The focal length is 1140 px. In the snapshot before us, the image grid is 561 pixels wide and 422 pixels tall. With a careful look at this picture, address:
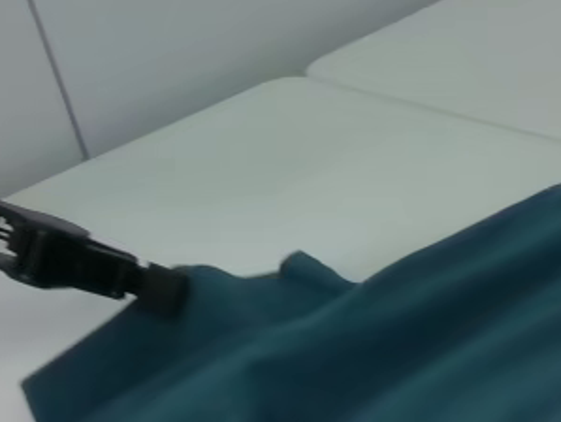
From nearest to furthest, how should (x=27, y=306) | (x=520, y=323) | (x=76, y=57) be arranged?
(x=520, y=323) < (x=27, y=306) < (x=76, y=57)

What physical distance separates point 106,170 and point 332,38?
0.825 feet

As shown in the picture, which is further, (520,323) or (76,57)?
(76,57)

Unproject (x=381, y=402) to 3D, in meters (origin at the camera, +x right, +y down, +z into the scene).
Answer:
(0.039, 0.074, 0.451)

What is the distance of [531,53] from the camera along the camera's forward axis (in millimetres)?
780

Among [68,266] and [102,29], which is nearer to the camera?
[68,266]

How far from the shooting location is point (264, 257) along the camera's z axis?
0.62m

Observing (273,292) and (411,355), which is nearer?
(411,355)

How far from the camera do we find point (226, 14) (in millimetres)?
912

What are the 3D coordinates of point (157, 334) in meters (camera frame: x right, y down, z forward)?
(-0.057, 0.057, 0.526)

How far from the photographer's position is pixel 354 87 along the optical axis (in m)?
0.83

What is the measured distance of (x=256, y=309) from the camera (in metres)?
0.54

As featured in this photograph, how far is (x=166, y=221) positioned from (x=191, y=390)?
0.24 meters

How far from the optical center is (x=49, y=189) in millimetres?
817

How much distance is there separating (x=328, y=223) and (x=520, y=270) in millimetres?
155

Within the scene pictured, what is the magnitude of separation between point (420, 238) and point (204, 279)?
121 mm

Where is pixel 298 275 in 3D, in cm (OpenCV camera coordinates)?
(0.9, 3.2, 56.2)

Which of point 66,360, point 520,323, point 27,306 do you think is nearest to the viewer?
point 520,323

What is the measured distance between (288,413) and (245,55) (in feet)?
1.70

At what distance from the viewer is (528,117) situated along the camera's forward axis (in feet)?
2.25

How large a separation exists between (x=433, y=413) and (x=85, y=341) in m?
0.17

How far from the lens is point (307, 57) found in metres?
0.95

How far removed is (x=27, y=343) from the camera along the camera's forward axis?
60.4 centimetres
